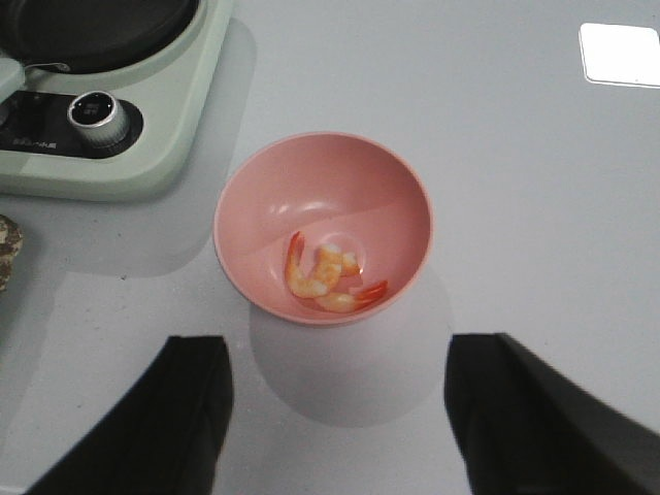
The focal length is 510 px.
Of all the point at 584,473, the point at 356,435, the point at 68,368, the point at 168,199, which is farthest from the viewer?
the point at 168,199

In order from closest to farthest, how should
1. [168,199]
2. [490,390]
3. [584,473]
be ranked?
1. [584,473]
2. [490,390]
3. [168,199]

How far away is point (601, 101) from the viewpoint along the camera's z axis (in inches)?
16.63

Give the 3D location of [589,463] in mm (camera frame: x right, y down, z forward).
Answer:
(38, 33, 74)

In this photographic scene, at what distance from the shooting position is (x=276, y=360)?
0.329 meters

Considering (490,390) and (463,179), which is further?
(463,179)

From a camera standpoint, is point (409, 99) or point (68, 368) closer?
point (68, 368)

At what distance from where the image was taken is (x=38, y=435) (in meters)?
0.310

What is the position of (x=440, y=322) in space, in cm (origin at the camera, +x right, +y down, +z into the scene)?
(7.6, 5.8, 33.7)

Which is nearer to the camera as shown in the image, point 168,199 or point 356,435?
point 356,435

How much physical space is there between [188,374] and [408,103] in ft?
1.210

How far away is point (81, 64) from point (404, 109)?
24.6 centimetres

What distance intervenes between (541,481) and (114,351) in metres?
0.310

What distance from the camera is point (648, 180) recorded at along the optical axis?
0.385 metres

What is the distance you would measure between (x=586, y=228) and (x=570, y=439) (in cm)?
32.7

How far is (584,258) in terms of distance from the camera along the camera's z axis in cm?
35.7

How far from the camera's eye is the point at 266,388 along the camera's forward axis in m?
0.320

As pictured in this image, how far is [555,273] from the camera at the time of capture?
35.2cm

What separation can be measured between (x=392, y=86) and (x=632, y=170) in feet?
0.652

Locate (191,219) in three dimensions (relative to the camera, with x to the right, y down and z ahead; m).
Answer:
(-0.101, -0.012, 0.379)

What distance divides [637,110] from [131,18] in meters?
0.409

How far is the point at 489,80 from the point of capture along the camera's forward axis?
436 mm

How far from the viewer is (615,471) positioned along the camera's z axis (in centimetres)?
6.9
